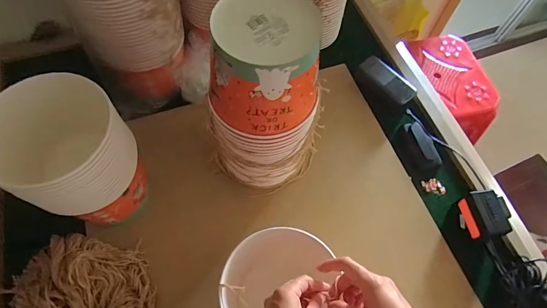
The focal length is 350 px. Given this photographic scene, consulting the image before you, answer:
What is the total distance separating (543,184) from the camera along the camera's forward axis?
3.362ft

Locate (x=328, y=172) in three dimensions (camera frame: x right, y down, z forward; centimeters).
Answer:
(10.4, 3.5, 66.8)

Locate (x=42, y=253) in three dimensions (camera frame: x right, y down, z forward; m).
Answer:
(-0.392, 0.168, 0.588)

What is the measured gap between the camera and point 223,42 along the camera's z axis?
390 millimetres

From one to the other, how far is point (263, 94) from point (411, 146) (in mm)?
427

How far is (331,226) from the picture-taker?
655 millimetres

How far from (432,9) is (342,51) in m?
0.80

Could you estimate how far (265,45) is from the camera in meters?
0.40

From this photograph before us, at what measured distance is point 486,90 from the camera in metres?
1.02

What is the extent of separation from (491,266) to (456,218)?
3.69 inches

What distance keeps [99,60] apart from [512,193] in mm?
1176

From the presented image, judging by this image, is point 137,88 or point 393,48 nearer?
point 137,88

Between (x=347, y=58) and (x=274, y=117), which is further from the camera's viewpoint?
(x=347, y=58)

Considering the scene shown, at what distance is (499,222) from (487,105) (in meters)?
0.50

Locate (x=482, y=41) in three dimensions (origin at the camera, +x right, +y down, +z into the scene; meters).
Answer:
(1.203, -0.650, 2.022)

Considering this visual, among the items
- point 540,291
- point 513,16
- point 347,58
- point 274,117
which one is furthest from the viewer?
point 513,16

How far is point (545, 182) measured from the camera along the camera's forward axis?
3.360ft

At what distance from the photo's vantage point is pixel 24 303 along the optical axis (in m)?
0.53

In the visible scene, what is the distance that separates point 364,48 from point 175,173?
526 mm

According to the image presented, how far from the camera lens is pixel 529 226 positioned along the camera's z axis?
3.489 ft

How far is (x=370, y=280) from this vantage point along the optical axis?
15.59 inches

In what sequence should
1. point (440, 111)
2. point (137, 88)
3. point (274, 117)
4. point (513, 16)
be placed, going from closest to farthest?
point (274, 117) → point (137, 88) → point (440, 111) → point (513, 16)
